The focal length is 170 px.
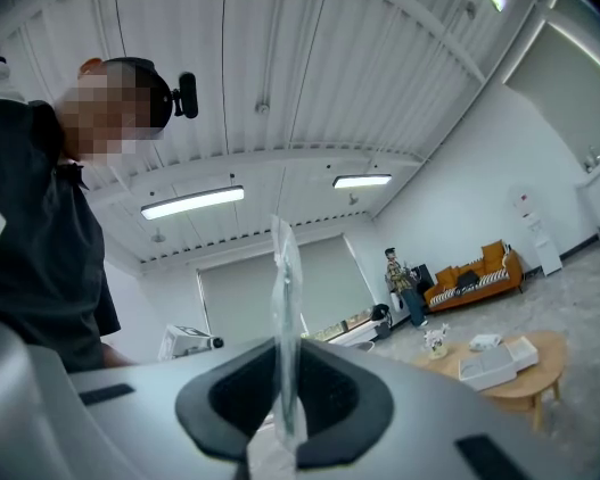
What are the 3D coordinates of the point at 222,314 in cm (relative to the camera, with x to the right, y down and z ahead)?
(-151.6, 144.8, 298.6)

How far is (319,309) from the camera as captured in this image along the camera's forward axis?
348.1cm

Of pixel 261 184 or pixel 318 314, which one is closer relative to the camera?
pixel 261 184

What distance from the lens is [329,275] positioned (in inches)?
152.61

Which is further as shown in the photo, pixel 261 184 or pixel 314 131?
pixel 261 184

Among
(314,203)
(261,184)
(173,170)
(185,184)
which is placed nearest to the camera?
(173,170)

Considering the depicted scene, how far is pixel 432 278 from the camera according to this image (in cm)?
339.5

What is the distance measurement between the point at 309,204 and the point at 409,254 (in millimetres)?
2793

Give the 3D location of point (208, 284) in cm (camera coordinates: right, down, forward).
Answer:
(-185.5, 89.6, 315.6)

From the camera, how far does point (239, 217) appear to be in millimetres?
2938

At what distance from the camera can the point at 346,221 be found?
14.809 ft

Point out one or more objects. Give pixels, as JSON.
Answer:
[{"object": "thin clear plastic sleeve", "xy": [285, 306]}]

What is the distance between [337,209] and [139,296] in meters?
4.733

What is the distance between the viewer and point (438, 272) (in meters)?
3.106

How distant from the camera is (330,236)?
4.275 metres

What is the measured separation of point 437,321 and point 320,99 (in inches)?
154.57

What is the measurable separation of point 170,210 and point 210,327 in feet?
7.711

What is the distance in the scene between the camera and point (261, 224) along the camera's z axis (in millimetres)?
3383
